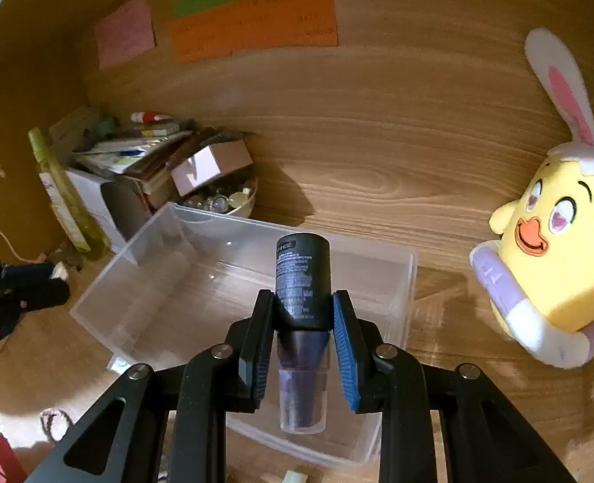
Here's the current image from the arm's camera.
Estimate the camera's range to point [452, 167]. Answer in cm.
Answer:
25.1
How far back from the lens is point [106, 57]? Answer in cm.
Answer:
28.7
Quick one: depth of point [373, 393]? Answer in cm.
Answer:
6.7
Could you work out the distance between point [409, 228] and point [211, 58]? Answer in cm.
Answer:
31.6
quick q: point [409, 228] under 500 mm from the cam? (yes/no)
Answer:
Yes
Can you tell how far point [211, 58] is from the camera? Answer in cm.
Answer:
25.8
